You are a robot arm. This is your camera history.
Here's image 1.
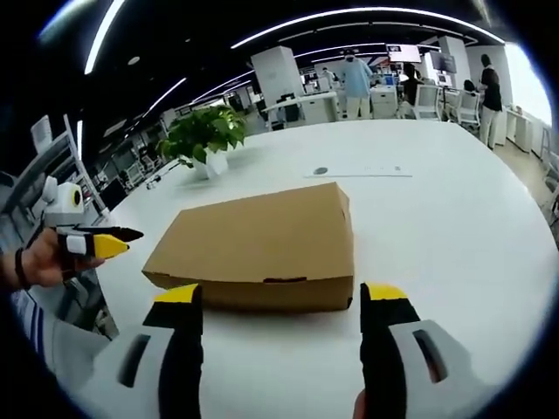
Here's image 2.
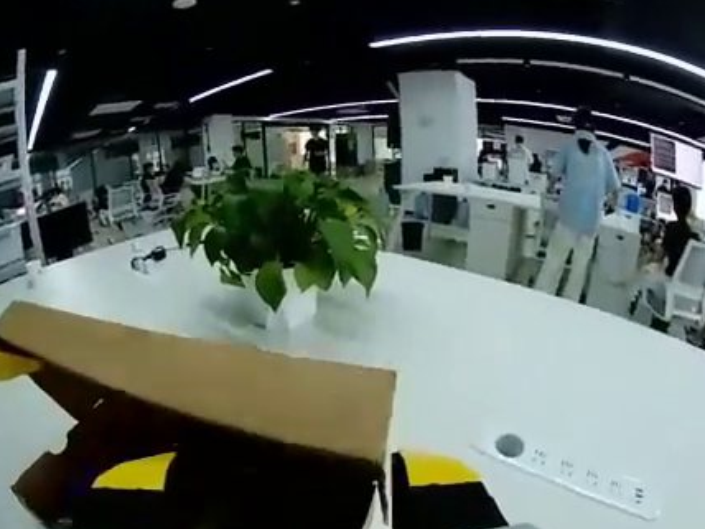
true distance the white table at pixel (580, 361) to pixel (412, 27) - 4401 mm
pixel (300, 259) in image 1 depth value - 166 mm
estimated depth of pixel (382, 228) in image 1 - 274 mm
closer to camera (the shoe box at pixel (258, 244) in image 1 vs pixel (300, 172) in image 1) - the shoe box at pixel (258, 244) in image 1
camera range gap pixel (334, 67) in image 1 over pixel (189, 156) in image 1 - 3672 mm
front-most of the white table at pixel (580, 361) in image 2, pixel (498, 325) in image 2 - the white table at pixel (580, 361) in image 2
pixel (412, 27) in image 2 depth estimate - 3597 mm
